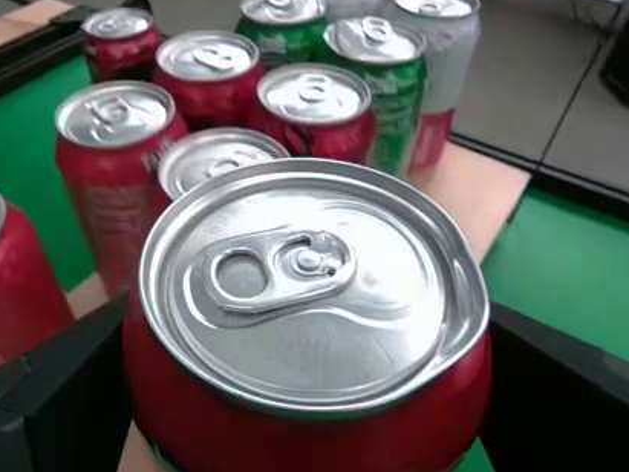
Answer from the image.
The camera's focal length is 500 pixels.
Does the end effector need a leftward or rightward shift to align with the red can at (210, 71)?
left
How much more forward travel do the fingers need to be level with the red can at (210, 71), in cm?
17.3 cm
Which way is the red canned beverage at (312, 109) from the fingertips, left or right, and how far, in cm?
right by 1.4 cm
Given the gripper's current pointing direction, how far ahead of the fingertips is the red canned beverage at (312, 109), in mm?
144 mm
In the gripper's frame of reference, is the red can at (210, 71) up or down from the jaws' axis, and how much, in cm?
up by 4.2 cm
